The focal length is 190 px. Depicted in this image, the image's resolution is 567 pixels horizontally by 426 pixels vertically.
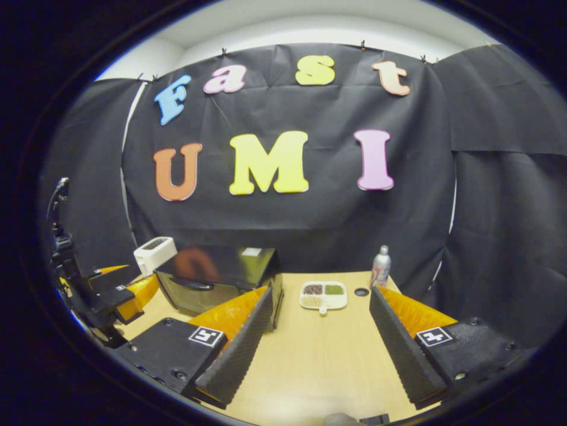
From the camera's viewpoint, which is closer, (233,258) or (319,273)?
(233,258)

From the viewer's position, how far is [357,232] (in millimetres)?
778

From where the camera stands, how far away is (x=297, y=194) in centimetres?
79.1

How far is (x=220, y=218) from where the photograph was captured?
82.5cm

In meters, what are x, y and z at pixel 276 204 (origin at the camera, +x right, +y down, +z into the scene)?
(-0.032, -0.041, 0.805)

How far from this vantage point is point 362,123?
701 mm

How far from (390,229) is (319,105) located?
28.41 inches

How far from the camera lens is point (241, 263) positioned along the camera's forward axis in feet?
1.641

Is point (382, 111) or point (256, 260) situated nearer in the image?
point (256, 260)

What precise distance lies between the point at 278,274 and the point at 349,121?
0.752 metres

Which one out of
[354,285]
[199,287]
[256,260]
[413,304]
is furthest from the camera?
[354,285]

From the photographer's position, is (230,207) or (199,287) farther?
(230,207)

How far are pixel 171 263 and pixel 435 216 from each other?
3.579ft

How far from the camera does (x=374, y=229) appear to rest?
763 millimetres

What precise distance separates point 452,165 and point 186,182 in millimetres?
1289

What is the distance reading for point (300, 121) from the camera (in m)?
0.747

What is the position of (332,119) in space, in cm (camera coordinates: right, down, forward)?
(19.4, -46.6, 72.3)

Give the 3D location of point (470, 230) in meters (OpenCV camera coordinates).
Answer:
(0.792, 0.082, 0.515)

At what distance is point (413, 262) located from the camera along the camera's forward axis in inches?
29.45

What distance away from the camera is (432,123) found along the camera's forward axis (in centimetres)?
60.9

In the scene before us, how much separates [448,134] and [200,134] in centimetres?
121.0

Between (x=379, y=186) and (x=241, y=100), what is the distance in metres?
0.777

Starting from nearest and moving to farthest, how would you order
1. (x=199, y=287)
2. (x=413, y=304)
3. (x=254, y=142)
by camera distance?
1. (x=413, y=304)
2. (x=199, y=287)
3. (x=254, y=142)
